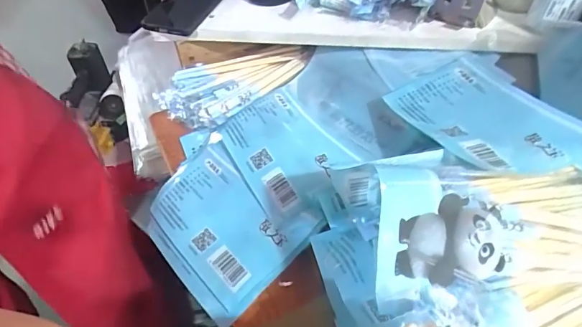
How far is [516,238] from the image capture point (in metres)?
0.329

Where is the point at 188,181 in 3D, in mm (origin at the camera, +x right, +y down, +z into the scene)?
(-131, 23, 534)

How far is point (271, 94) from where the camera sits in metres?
0.579

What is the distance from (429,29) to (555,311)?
0.356m

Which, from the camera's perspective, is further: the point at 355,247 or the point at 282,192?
the point at 282,192

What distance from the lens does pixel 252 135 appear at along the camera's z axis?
1.768ft

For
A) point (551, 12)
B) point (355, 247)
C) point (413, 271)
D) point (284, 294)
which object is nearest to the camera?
point (413, 271)

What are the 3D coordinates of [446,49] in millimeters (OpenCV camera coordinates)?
(200, -146, 537)

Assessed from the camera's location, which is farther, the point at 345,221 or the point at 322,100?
the point at 322,100

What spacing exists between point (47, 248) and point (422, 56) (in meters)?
0.610

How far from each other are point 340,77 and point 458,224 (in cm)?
30.2

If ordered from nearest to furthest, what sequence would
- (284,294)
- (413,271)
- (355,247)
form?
(413,271), (355,247), (284,294)

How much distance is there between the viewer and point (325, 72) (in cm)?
58.6

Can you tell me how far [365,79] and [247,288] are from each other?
30.3cm

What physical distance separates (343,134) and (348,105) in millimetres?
46

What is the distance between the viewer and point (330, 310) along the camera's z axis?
0.428 m

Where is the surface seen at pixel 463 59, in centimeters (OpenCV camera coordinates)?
(21.4, -13.0, 51.8)

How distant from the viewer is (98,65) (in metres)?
1.065

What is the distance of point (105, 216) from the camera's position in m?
0.659

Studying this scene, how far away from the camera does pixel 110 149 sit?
1.130 meters

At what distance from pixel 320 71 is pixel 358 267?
1.014 feet

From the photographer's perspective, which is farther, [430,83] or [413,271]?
[430,83]

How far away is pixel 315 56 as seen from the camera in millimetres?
589
